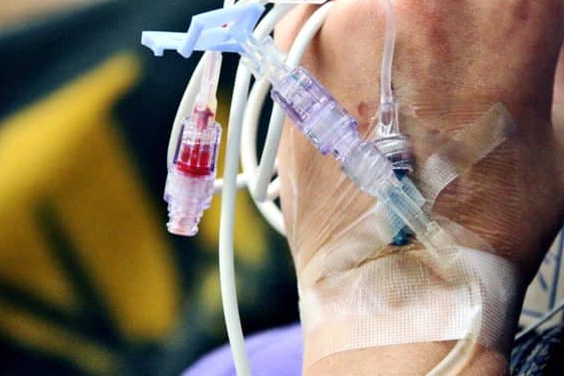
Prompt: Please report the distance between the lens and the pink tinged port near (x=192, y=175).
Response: Around 317 mm.

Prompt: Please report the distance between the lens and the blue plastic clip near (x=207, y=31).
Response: Around 301 mm.

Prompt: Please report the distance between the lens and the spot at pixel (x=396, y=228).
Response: Around 317 mm.

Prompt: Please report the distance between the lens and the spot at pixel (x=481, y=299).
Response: Around 311 mm.

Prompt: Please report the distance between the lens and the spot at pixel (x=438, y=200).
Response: Around 321 mm.

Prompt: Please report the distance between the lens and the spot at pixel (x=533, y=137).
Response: Around 332 mm.

